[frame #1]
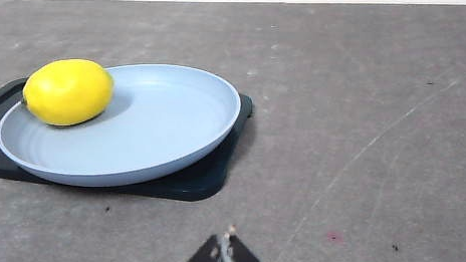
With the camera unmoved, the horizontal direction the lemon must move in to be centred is right.
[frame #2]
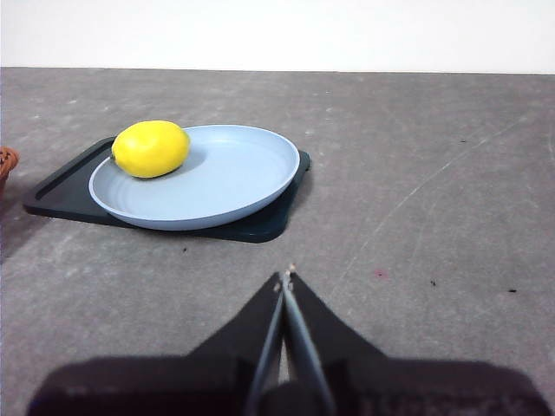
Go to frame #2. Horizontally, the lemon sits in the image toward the left.
